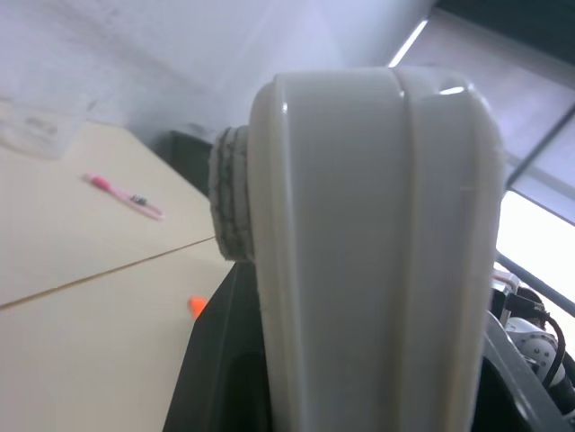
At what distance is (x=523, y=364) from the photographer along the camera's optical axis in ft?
0.215

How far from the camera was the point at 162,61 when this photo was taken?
32.70 inches

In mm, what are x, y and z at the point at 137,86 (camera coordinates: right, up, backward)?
(-352, 308, -828)

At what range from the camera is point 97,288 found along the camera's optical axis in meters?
0.356

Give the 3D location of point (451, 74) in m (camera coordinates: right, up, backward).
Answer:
(0.028, 0.024, -0.059)

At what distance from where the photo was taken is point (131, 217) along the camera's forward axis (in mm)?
507

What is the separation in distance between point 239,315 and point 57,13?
73.9cm

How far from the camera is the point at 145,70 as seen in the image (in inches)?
32.03

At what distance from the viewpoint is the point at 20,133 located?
1.604 feet

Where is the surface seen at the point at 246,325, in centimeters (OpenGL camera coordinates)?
(-0.7, -1.9, -6.2)

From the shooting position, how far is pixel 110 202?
50.2cm

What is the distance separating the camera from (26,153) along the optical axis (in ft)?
1.530

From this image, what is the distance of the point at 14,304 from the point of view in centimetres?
28.6
